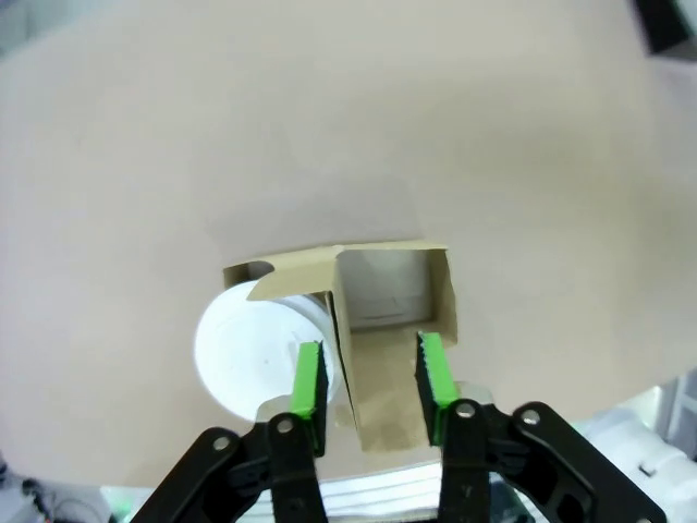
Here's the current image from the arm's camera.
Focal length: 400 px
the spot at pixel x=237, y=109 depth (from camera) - 37.3 cm
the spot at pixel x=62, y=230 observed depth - 37.9 cm
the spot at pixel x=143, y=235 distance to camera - 38.4 cm
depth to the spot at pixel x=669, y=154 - 39.2 cm
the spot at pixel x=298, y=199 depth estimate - 38.5 cm
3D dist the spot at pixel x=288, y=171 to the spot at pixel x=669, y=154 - 49.7 cm
